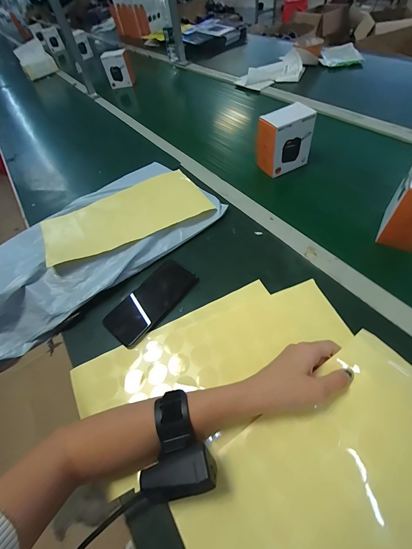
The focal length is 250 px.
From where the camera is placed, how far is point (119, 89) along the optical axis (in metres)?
1.108

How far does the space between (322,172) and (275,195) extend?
19.1 centimetres

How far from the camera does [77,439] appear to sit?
0.256 metres

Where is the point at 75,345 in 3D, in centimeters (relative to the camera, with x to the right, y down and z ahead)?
(-21.6, 11.7, 40.8)

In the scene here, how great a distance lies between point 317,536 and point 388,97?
116.0cm

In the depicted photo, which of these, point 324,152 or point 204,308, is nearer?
point 204,308

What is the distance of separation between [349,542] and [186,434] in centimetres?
17.1

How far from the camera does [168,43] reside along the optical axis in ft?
3.788

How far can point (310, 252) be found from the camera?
427mm

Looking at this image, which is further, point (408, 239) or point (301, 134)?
point (301, 134)

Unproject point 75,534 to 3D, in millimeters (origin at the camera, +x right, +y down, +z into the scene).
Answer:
(-464, 924, 876)

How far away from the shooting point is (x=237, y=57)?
1257 millimetres

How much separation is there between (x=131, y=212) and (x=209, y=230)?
7.53 inches

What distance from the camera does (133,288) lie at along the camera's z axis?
0.429 metres

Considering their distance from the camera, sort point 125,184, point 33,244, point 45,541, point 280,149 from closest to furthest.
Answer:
1. point 33,244
2. point 280,149
3. point 125,184
4. point 45,541

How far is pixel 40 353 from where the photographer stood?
4.223 feet

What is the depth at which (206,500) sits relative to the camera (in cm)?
25.7

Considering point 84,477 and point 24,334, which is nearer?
point 84,477

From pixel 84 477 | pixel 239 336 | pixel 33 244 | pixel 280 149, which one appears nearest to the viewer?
pixel 84 477

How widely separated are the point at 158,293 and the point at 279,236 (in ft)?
0.801

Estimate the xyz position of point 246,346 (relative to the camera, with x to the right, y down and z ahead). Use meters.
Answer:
(0.059, 0.103, 0.354)

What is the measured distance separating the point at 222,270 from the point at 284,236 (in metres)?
0.135

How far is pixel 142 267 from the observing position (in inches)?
17.67
